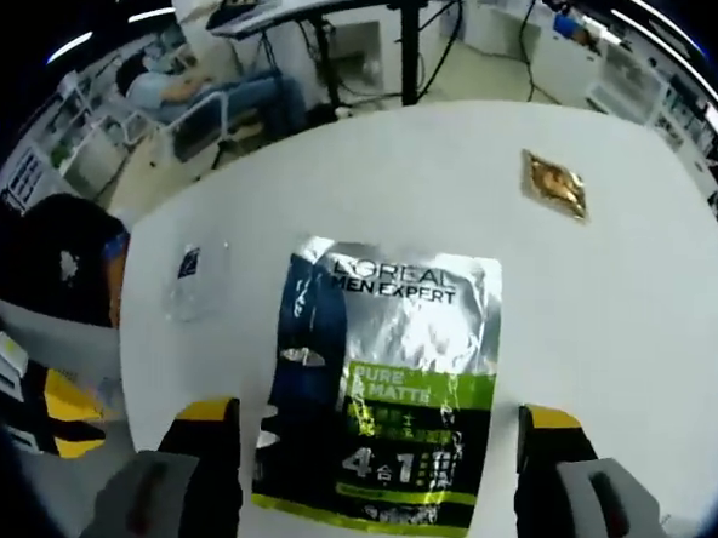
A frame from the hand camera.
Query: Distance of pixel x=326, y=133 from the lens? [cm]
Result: About 20.5 centimetres.
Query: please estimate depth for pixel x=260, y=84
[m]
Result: About 0.866 metres.
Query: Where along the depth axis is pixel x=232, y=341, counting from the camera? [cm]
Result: About 13.5 centimetres.
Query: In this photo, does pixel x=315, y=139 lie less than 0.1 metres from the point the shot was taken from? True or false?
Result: False.
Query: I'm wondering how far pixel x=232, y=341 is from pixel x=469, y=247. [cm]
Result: About 15.2 centimetres.
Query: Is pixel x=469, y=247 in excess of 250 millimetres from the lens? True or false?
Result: False.
